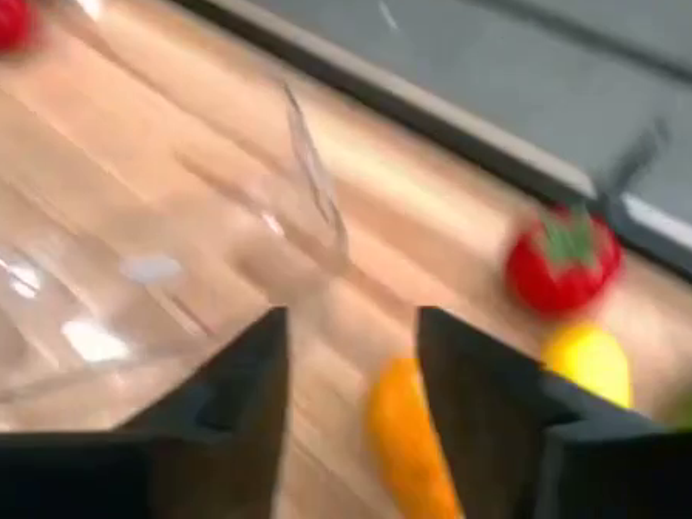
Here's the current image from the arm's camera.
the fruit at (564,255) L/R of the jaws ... Right.
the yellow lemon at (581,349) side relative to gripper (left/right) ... Right.
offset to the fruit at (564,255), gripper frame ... Right 0.139 m / down 0.056 m / forward 0.183 m.
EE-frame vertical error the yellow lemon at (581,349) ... Down 0.099 m.
